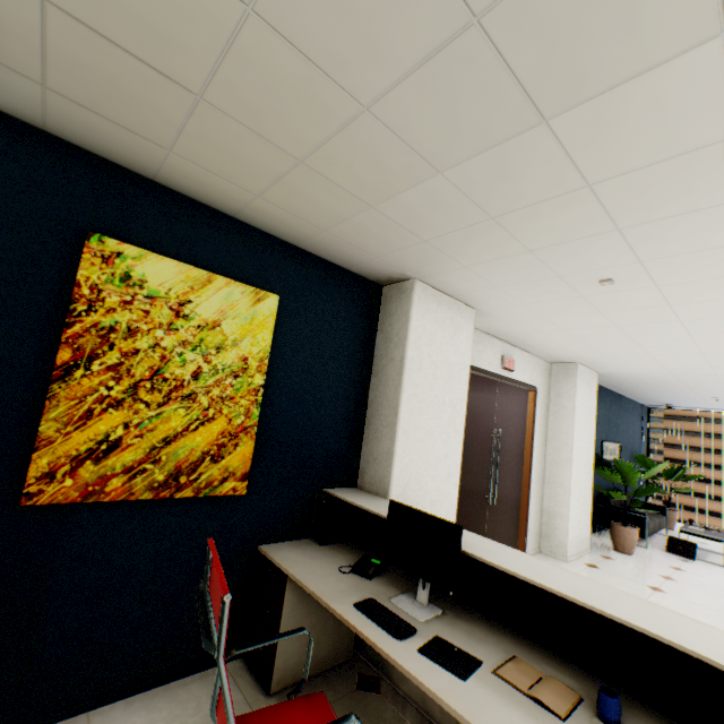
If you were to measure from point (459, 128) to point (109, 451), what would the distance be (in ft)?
7.84

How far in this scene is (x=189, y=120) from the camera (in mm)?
1666

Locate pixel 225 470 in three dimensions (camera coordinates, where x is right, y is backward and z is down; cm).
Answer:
(-92, -244, 73)

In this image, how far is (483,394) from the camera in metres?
4.83

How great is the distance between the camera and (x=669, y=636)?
4.45ft

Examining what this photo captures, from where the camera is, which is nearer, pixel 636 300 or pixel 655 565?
pixel 636 300

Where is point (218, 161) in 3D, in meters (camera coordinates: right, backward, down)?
(-0.76, -1.93, -1.07)

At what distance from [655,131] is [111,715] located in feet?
12.4

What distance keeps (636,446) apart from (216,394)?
11.2m

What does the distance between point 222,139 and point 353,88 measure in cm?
75

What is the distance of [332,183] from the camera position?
1996 mm

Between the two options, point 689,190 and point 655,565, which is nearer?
point 689,190

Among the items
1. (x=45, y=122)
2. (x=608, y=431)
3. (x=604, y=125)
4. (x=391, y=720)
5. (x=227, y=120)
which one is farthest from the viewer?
(x=608, y=431)

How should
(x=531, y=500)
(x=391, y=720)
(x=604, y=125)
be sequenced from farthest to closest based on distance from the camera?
(x=531, y=500) → (x=391, y=720) → (x=604, y=125)

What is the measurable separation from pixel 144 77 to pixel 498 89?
1393 mm

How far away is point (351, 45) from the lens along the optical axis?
122cm

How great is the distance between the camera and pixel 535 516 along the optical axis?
5613mm

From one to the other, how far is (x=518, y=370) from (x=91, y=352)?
16.5 feet

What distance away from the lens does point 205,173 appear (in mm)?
2059

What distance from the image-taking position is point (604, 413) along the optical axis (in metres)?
7.91

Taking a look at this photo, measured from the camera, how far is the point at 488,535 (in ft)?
15.9

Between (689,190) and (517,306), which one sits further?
(517,306)

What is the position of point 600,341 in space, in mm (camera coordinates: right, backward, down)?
(2873, -4367, -252)
